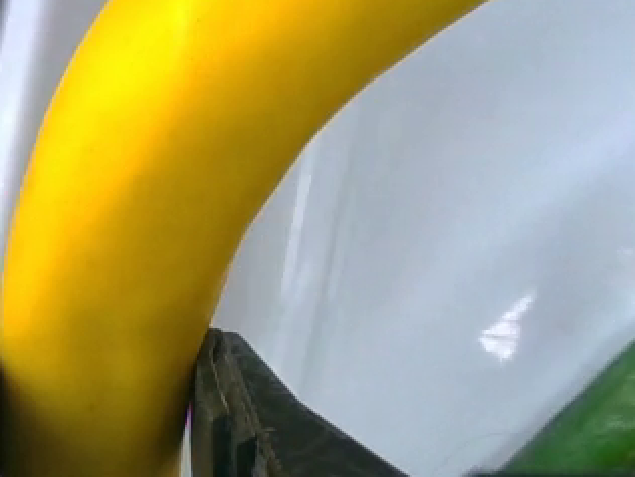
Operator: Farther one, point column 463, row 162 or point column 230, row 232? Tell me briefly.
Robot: Point column 463, row 162, by depth.
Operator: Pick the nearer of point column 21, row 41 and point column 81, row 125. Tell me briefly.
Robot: Point column 81, row 125 is closer to the camera.
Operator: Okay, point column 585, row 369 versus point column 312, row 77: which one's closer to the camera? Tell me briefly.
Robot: It looks like point column 312, row 77 is nearer.
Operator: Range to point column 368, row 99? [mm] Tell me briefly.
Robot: Roughly 350 millimetres from the viewpoint.
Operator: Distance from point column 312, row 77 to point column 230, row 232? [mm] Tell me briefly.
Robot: About 24 millimetres apart.
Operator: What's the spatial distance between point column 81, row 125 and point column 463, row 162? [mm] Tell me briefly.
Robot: About 240 millimetres.
